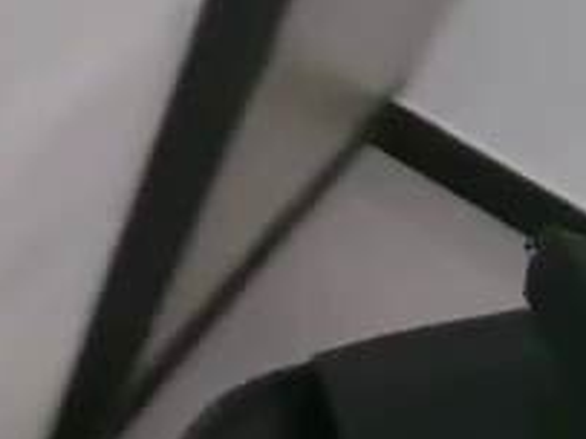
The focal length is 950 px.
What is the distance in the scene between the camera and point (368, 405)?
11.47 inches

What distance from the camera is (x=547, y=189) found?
4.061 ft

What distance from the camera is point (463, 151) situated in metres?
1.243

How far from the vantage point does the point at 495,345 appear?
306mm

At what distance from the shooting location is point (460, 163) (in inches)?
49.37

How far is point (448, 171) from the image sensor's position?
4.160 ft

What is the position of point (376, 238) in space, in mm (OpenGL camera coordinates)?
(97, -25, -1217)

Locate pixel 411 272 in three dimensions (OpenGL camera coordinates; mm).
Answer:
(137, -67, -1204)

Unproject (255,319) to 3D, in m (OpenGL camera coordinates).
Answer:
(-0.045, -0.109, -1.033)

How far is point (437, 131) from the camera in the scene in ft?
4.062

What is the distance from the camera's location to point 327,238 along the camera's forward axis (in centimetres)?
117.4

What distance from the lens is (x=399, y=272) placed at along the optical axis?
1.193m
